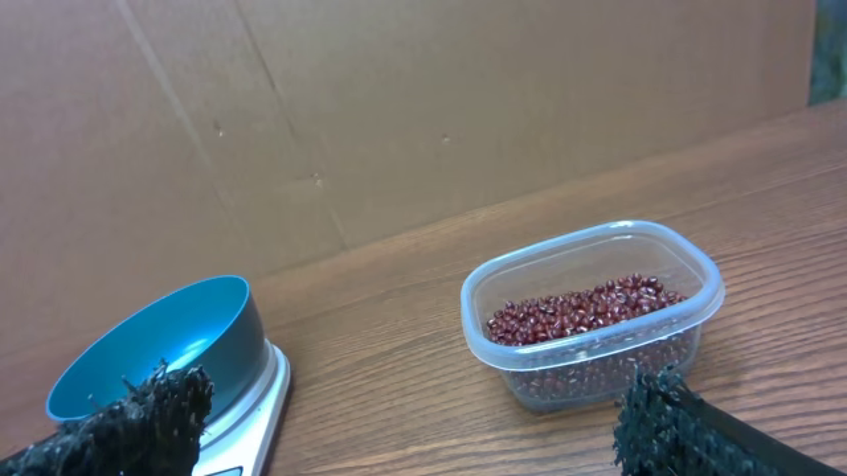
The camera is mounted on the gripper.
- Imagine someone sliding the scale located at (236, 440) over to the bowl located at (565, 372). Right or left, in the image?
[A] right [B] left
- A
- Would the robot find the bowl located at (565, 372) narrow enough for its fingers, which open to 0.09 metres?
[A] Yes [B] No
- B
